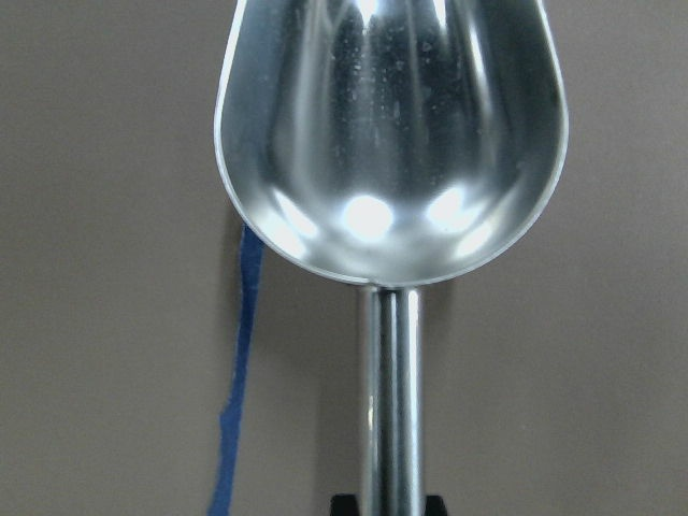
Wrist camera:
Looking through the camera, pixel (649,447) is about 0.207 m away.
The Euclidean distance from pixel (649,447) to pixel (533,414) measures 0.050 m.
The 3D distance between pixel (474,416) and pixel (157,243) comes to 0.152 m.
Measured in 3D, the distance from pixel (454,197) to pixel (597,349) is 0.104 m.
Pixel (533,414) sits 0.207 m from the camera.
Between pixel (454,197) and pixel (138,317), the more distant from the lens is pixel (138,317).
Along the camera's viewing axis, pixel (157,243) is 0.211 m out.
